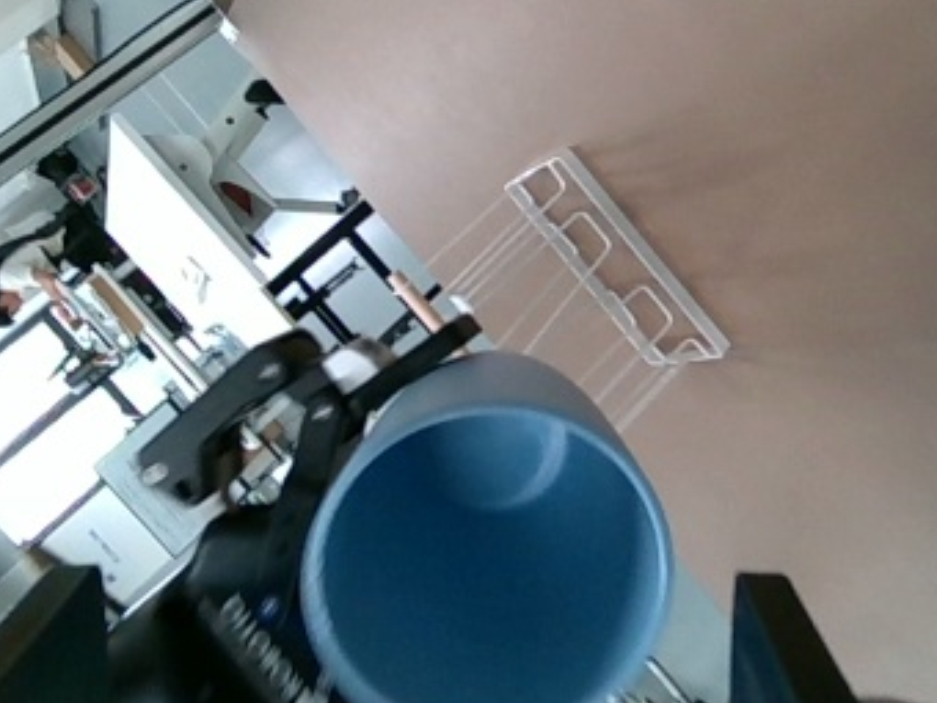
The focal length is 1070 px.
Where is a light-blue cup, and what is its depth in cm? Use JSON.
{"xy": [489, 538], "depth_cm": 26.3}
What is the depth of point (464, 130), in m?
1.037
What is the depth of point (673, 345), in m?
0.992
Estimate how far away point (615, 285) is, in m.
1.004
